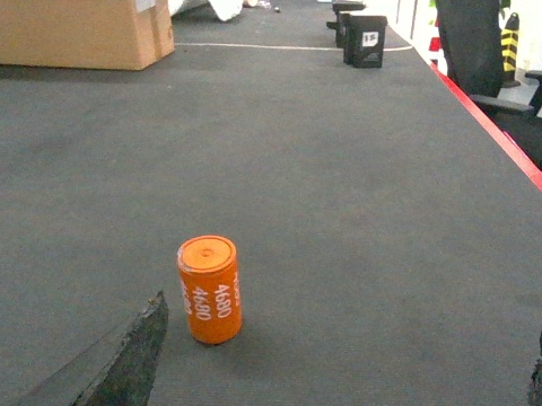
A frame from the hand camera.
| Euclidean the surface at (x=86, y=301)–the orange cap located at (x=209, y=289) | 15.0 cm. |
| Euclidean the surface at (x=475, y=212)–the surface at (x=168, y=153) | 45.9 cm. |
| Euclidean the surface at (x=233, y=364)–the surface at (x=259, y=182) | 32.3 cm. |
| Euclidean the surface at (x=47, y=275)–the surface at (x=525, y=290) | 47.1 cm. |
